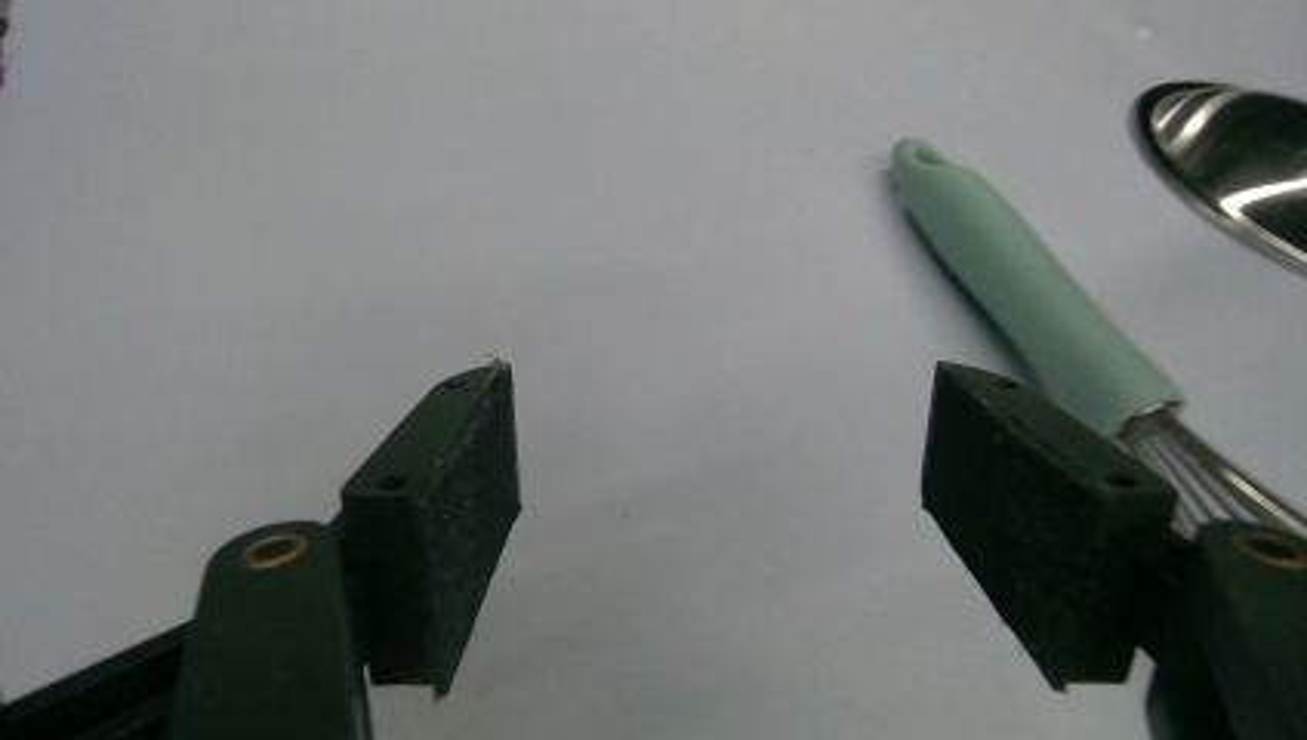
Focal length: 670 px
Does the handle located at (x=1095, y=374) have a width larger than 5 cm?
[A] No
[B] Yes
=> A
